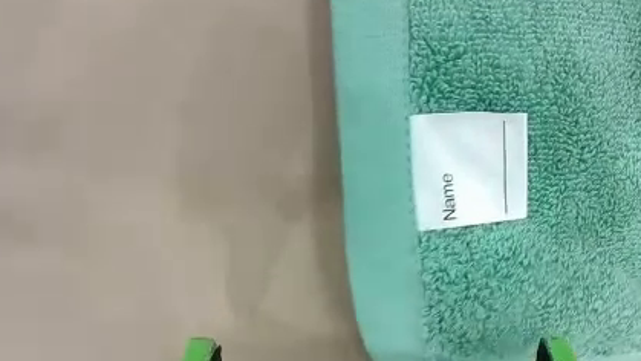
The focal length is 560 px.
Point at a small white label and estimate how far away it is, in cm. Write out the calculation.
Location: (470, 170)
Edges: (411, 172), (526, 167)
Size in pixels = sqrt((526 - 411)^2 + (172 - 167)^2) = 115 px
Real size: about 3.2 cm
Depth = focal length * real size / size in pixels = 560 * 3.2 / 115 = 15.6 cm
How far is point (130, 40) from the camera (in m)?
0.134
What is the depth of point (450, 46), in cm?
13.7
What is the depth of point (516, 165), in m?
0.148
